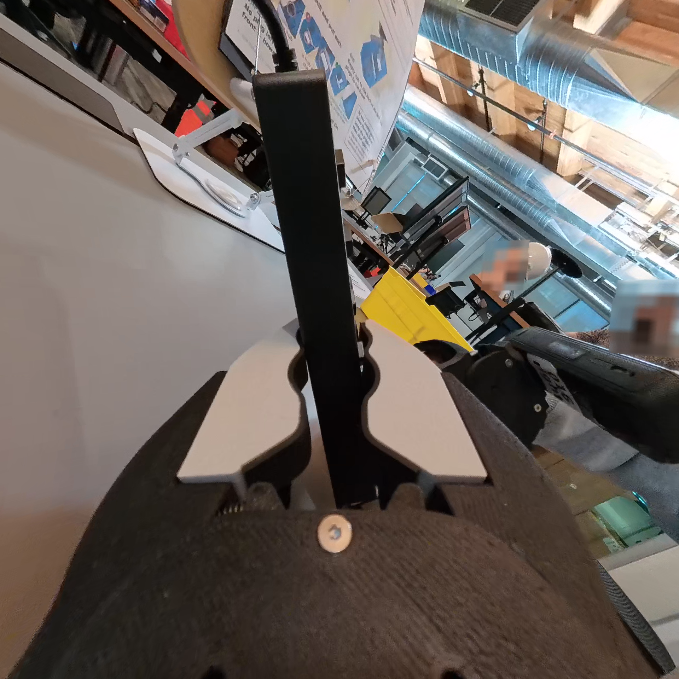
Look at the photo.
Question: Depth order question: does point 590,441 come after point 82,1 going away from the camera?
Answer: No

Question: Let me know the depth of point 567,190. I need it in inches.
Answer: 159.5

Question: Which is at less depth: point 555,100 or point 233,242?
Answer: point 233,242

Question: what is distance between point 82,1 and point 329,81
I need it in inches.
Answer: 59.4

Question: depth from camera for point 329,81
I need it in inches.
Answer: 13.6

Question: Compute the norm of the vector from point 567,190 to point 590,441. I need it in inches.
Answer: 209.0

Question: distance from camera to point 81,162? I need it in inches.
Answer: 9.6

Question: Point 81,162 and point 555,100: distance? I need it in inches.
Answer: 140.9

